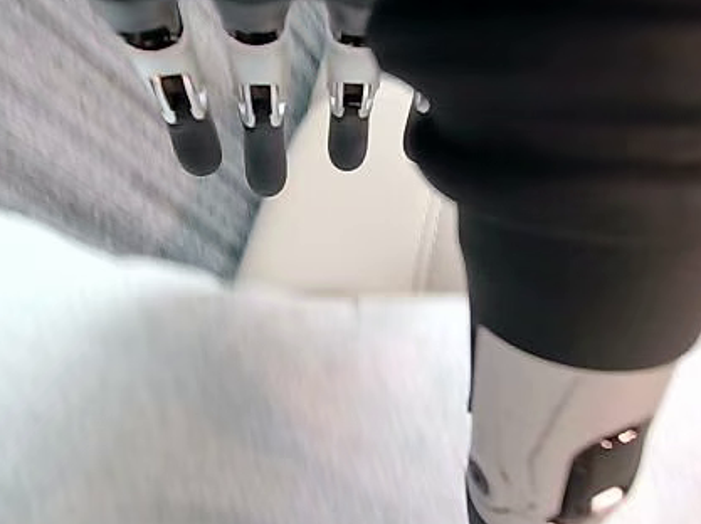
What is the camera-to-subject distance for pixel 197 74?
0.16m

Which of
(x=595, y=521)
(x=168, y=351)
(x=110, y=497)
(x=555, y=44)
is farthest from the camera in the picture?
(x=168, y=351)

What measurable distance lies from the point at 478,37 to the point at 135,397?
0.427ft

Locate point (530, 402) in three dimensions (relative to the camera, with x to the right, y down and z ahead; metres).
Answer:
(0.023, 0.018, 0.066)

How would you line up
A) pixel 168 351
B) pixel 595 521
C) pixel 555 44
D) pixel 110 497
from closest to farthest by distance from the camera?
pixel 555 44 → pixel 595 521 → pixel 110 497 → pixel 168 351

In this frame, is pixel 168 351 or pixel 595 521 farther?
pixel 168 351

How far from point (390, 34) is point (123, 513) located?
125mm

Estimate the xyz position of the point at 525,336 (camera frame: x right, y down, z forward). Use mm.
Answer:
(21, 9, 63)

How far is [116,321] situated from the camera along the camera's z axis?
0.494 ft

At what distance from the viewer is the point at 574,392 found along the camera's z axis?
6.3cm

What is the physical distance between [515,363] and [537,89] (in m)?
0.03

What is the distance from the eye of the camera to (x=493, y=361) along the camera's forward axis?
0.226 ft

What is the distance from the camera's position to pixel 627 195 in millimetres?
50

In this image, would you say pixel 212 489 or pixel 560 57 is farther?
pixel 212 489

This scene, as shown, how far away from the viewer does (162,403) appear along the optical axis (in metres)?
0.14

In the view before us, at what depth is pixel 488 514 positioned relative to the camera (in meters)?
0.08

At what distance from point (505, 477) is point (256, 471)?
0.08 m

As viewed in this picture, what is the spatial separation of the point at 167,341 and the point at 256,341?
0.089 feet

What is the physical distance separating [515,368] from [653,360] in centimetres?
1.5

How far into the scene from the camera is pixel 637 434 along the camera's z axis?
0.220 feet

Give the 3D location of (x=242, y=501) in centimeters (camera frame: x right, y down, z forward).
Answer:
(-2.9, 6.3, 12.9)

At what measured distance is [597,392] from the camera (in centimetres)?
6.2
